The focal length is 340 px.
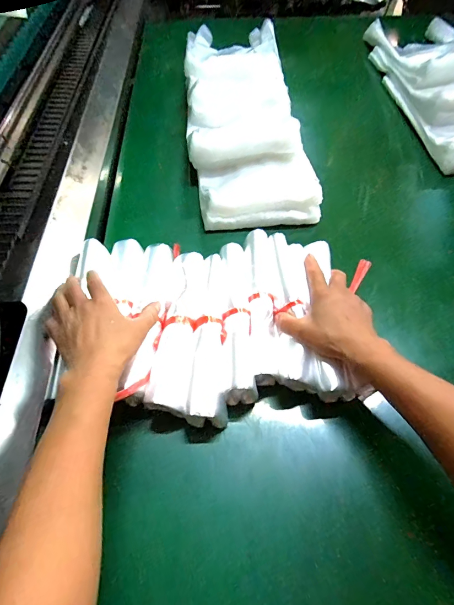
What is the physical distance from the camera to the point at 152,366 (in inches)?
14.97

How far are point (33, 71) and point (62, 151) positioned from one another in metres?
0.128

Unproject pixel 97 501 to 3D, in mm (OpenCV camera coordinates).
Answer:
(-99, 152, 261)

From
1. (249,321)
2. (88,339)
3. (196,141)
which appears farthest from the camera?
(196,141)

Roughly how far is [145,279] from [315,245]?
23.4 centimetres

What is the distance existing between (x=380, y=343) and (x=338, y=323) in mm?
46

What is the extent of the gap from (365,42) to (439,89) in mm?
307

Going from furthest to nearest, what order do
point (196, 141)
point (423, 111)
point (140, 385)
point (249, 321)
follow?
point (423, 111) > point (196, 141) > point (249, 321) > point (140, 385)

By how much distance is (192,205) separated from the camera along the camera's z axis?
582 millimetres

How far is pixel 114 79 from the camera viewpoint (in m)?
0.667

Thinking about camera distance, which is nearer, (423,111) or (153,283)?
(153,283)

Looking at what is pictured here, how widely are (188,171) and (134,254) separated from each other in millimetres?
230

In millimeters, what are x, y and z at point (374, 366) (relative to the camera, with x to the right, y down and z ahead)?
(146, 63, 336)

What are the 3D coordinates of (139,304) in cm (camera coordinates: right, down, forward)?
(-10.9, 0.2, 42.4)

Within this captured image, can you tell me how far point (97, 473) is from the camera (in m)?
0.270

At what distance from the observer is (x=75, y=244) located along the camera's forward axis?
46.5 cm

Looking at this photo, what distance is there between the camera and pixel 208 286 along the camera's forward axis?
431mm

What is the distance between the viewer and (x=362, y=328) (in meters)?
0.370

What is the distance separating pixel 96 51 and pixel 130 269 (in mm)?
480

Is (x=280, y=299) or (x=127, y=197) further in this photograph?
(x=127, y=197)

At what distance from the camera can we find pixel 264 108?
24.52 inches

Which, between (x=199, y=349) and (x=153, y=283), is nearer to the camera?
(x=199, y=349)

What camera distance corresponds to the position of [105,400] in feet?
0.978
